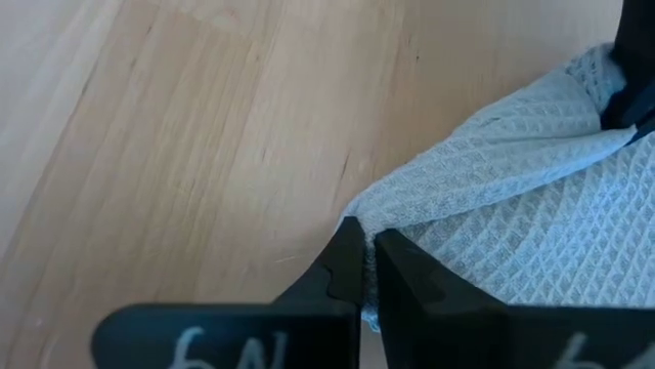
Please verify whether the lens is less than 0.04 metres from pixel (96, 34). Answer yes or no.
no

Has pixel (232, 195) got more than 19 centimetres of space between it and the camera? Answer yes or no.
no

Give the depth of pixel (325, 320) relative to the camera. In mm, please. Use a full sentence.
Pixel (325, 320) has a depth from the camera of 35 millimetres.

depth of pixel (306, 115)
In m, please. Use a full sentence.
Pixel (306, 115) has a depth from the camera of 0.108 metres.

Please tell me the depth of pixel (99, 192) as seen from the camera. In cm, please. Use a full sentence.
The estimated depth of pixel (99, 192) from the camera is 8.7 centimetres.

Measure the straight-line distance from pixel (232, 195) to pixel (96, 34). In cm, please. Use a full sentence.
The straight-line distance between pixel (232, 195) and pixel (96, 34) is 5.9 centimetres.

